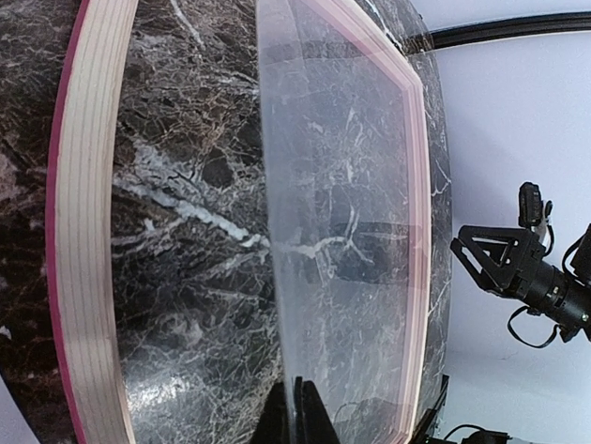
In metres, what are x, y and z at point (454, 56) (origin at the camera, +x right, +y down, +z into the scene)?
(0.343, -0.353, 0.571)

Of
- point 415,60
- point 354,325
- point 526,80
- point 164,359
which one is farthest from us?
point 526,80

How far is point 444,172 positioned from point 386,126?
0.841ft

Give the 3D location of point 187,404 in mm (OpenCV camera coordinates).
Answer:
(-45, 76, 114)

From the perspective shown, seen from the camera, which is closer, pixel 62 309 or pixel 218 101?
pixel 62 309

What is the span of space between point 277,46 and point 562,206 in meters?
0.595

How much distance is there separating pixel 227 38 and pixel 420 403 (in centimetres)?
51.0

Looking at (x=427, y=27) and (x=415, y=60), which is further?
(x=427, y=27)

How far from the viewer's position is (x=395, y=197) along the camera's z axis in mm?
291

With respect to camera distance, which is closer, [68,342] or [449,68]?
[68,342]

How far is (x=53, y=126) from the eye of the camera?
7.7cm

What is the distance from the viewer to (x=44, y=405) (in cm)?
6.9

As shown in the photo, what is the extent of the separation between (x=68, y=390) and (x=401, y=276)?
291 mm

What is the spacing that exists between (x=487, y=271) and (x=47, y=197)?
360mm

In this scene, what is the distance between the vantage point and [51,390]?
2.85 inches

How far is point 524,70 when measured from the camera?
48.6cm

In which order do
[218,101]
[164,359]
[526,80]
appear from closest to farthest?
[164,359] < [218,101] < [526,80]

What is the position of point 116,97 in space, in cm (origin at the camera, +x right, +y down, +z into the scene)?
(-5.7, -4.0, 8.8)

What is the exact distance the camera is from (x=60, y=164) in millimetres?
75

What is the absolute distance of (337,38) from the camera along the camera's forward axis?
21.6 cm

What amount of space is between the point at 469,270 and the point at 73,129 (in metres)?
0.447

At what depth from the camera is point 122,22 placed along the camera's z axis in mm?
85

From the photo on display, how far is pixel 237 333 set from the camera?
0.455 ft
